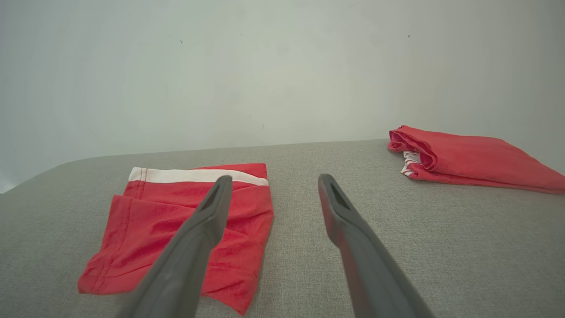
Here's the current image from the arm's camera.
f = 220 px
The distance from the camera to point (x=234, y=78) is 60.1 cm.
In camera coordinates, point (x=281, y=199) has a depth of 29.2 cm.
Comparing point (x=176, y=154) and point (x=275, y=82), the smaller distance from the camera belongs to point (x=176, y=154).
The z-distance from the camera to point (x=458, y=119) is 59.9 cm.
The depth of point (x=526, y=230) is 22.0 cm.
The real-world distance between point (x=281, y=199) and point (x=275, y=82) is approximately 42.1 cm.
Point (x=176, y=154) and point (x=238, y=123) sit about 25.6 cm from each other.
